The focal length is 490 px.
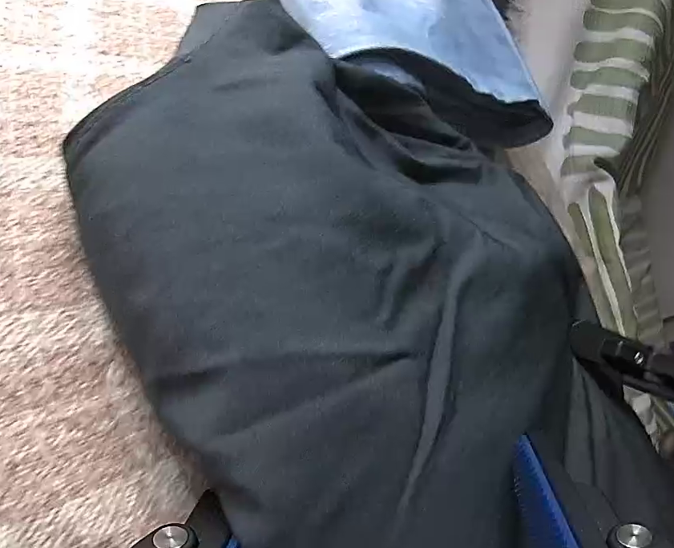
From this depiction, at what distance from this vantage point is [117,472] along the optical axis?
0.299 feet

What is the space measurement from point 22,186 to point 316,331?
80mm

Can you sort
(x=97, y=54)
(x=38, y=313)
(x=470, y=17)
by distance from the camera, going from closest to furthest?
1. (x=38, y=313)
2. (x=97, y=54)
3. (x=470, y=17)

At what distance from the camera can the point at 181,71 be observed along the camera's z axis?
0.12m

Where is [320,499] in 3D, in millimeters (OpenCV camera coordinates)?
(-4, 43, 87)

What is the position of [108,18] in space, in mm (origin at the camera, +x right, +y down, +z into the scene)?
(-80, -86, 138)

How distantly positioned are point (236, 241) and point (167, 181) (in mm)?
21

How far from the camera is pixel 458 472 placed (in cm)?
10.2

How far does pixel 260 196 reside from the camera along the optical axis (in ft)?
0.35

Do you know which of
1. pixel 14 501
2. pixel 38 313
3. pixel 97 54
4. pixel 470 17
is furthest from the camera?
pixel 470 17

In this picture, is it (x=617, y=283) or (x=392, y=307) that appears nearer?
(x=392, y=307)

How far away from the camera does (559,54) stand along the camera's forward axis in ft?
1.79

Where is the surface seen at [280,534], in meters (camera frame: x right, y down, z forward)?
(-0.012, 0.048, 0.082)

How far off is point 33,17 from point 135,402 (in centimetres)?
11.9

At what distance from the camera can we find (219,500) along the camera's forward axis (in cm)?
9.4

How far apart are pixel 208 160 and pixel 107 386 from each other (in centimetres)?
5.4

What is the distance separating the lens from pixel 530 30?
0.55 meters

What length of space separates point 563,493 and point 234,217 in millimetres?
90

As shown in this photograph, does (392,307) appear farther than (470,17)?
No

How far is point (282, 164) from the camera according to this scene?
0.11 metres

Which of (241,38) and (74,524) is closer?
(74,524)

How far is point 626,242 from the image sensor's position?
87.9 centimetres

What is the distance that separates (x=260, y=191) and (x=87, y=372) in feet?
0.18
